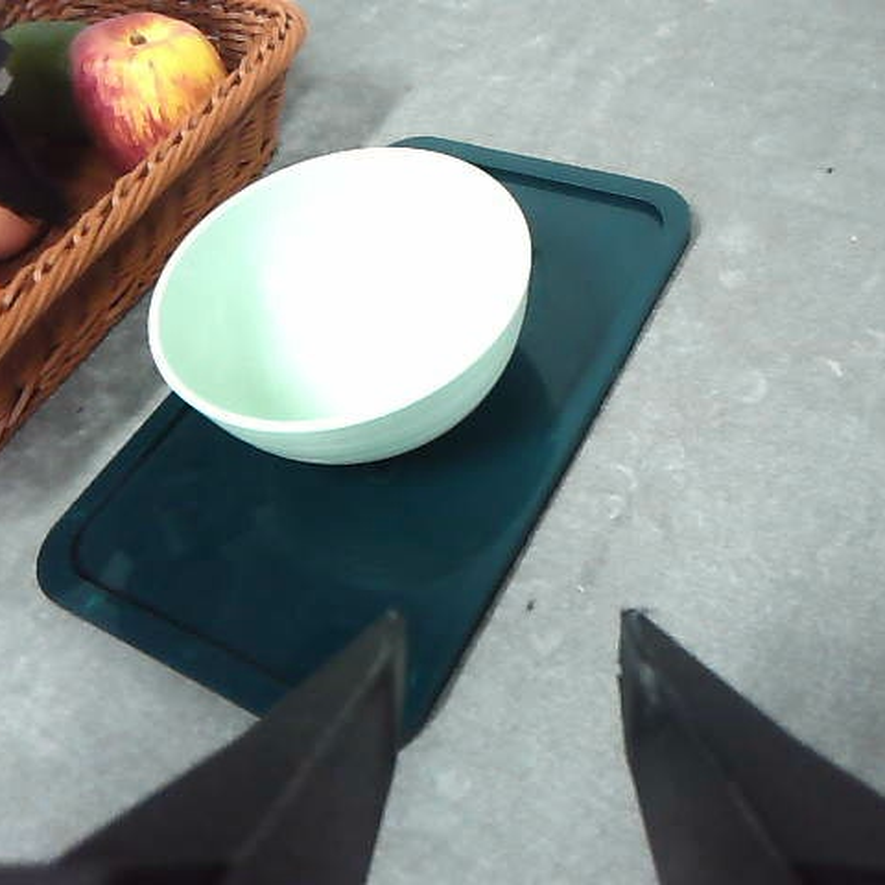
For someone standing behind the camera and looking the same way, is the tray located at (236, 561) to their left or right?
Left
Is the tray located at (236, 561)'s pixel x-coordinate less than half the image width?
Yes
